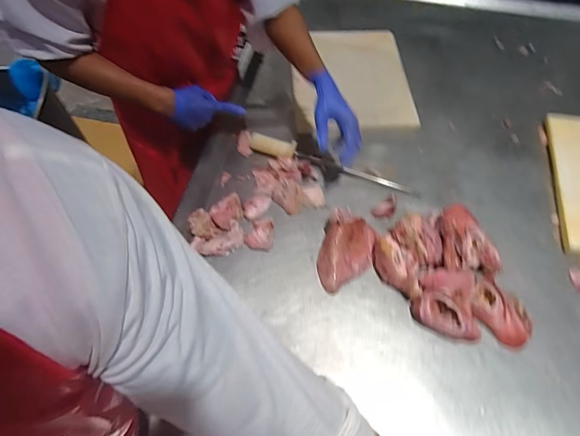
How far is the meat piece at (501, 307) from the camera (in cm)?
67.8
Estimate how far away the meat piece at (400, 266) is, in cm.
70.5
